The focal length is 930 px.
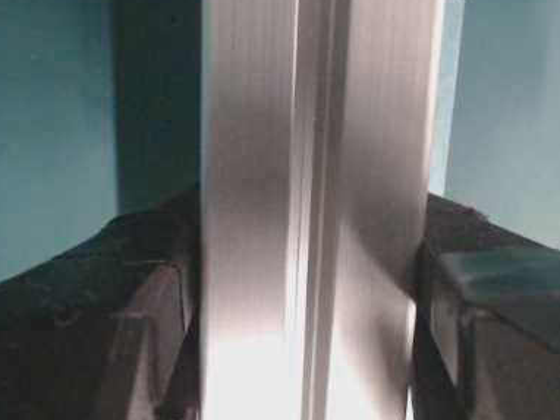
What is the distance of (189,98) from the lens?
17.1 centimetres

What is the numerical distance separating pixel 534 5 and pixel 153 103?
72 mm

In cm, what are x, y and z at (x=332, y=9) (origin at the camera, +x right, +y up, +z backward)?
(0.6, 2.4, -11.2)

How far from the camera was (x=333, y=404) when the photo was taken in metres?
0.127

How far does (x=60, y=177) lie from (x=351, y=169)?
0.261 feet

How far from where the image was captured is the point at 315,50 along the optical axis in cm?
11.6

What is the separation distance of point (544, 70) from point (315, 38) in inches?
2.80

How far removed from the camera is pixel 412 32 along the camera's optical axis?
0.111 m

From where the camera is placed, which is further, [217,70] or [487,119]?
[487,119]

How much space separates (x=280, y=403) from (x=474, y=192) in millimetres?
71

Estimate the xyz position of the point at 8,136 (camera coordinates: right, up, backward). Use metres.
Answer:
(-0.050, 0.014, -0.175)

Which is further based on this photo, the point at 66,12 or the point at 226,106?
the point at 66,12

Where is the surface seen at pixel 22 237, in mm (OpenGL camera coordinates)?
(-49, -5, -183)

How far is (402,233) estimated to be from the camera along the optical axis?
11.9cm

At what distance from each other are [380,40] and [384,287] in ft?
0.106

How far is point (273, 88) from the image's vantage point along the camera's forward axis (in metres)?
0.113

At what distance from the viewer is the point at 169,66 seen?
16.9 cm

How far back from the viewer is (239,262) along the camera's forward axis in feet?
0.394

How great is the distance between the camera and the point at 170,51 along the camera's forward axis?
16.8 centimetres

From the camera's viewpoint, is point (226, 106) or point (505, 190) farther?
point (505, 190)
